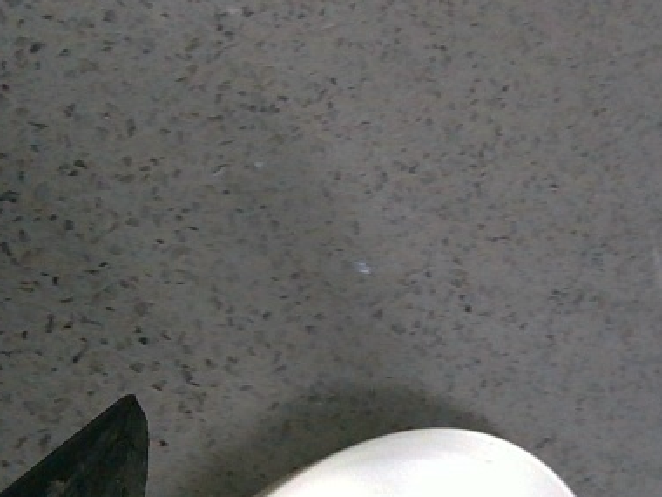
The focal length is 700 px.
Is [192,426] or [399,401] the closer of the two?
[192,426]

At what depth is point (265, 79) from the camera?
0.18 metres

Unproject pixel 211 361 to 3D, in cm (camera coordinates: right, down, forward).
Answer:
(-2.8, 2.7, 16.5)

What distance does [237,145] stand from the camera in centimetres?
17.5

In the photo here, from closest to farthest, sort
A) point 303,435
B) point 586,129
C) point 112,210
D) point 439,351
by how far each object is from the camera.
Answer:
1. point 112,210
2. point 303,435
3. point 439,351
4. point 586,129

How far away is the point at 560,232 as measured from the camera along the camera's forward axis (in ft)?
0.80

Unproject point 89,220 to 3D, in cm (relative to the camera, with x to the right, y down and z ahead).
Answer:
(-5.2, -0.6, 15.3)

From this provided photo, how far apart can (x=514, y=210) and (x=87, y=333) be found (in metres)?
0.14

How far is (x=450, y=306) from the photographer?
210 millimetres

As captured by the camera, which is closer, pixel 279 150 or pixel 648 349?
pixel 279 150

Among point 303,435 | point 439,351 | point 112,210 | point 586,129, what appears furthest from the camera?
point 586,129

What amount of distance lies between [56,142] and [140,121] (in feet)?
0.06

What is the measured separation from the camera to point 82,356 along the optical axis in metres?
0.15

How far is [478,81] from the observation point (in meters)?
0.23

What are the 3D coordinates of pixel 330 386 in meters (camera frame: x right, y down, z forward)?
(0.000, 0.037, 0.183)

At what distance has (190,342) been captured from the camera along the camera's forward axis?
0.16m

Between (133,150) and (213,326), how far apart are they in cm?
4.4

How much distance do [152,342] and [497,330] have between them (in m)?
0.11

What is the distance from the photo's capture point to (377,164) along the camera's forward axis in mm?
199

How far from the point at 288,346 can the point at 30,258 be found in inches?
2.51

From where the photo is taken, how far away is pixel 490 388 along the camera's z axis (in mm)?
217

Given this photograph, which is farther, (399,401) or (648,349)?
(648,349)
